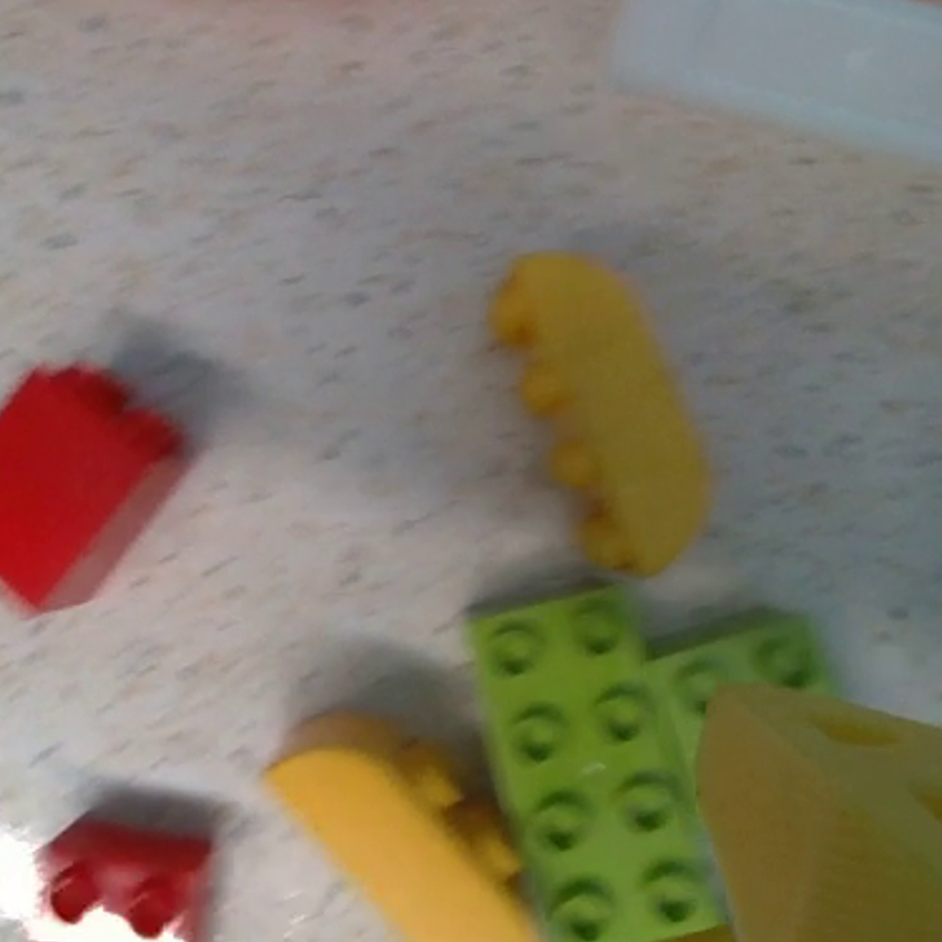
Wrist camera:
Query: Sliding the long red lego near x=76, y=465 straight sideways in the image until it meets the small green lego near x=594, y=792, which direction would it travel: right or left?
Result: right
Query: Would sliding the small green lego near x=594, y=792 leftward in the image start closing the horizontal gap to the long red lego near x=76, y=465?
Result: yes
